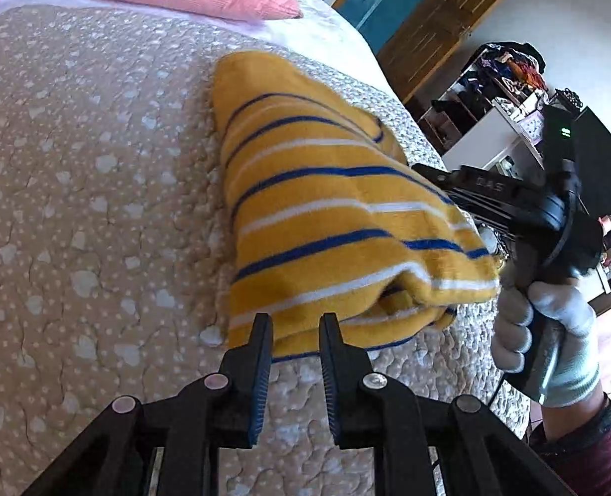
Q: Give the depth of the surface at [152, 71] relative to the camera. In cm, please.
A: 27.1 cm.
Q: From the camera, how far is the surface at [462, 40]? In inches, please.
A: 73.1 in.
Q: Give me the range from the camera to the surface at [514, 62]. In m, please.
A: 1.453 m.
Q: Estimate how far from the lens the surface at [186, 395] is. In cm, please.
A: 6.9 cm.
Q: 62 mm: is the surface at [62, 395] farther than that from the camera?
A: Yep.
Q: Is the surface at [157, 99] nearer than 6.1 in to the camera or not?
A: Nope.
